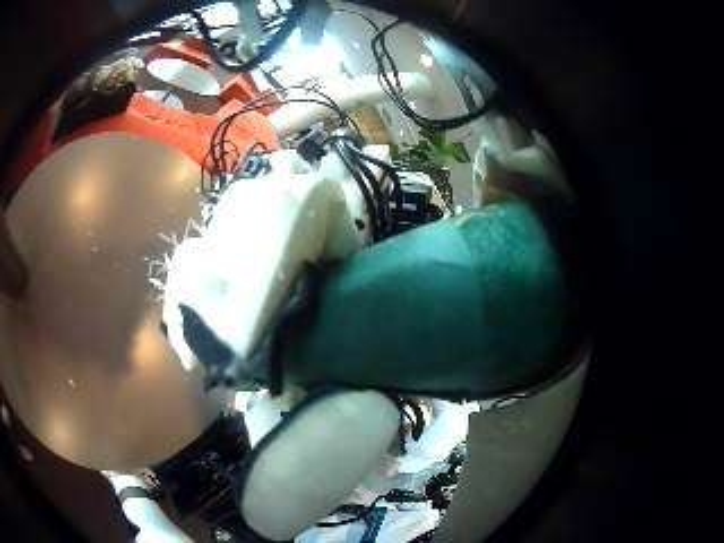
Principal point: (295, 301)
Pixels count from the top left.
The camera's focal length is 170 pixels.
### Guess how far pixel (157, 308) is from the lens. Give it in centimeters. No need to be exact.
The camera sees pixel (157, 308) at a depth of 33 centimeters.

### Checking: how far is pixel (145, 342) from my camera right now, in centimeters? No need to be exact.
Pixel (145, 342) sits 30 centimeters from the camera.

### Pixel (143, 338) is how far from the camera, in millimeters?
Pixel (143, 338) sits 293 millimeters from the camera.

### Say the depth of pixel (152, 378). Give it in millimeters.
Pixel (152, 378) is at a depth of 289 millimeters.

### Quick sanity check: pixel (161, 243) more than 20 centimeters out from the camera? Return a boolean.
True

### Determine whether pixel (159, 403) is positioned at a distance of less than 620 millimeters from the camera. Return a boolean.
True

